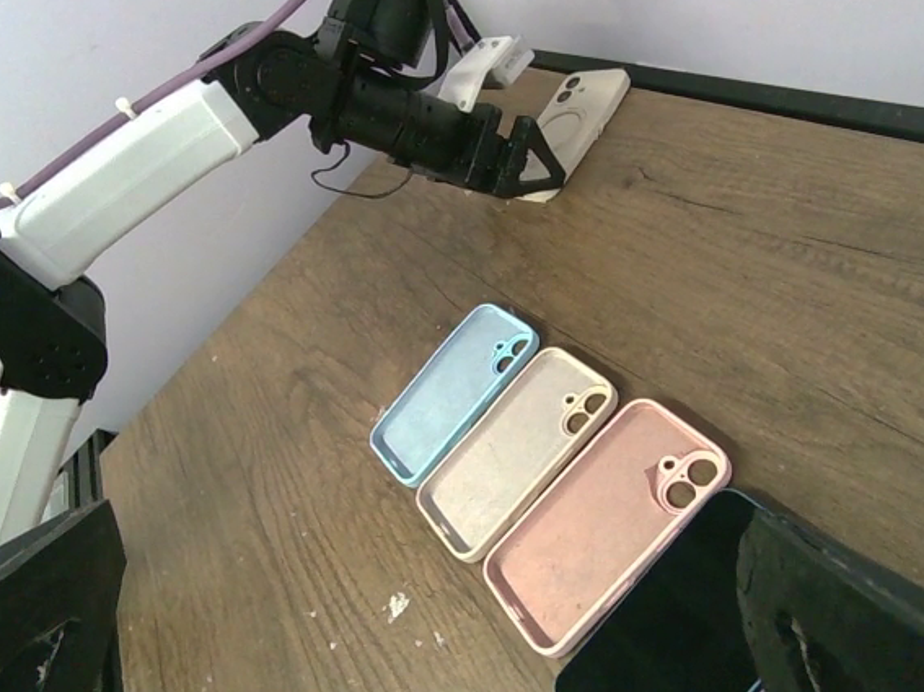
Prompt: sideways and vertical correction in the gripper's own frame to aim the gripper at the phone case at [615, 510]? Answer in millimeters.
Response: It's 102 mm to the right and 184 mm down.

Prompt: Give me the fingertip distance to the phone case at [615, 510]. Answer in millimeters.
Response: 304 mm in a straight line.

